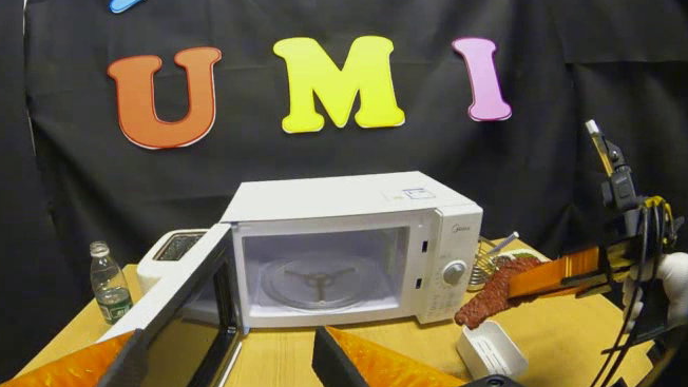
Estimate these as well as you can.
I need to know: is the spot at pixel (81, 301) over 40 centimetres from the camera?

yes

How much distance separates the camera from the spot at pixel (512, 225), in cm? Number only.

101.0

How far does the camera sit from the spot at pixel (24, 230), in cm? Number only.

55.0

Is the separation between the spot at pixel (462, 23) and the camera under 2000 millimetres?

yes

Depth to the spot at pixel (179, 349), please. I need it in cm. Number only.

27.6

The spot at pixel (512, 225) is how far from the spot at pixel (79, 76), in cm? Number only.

136.5

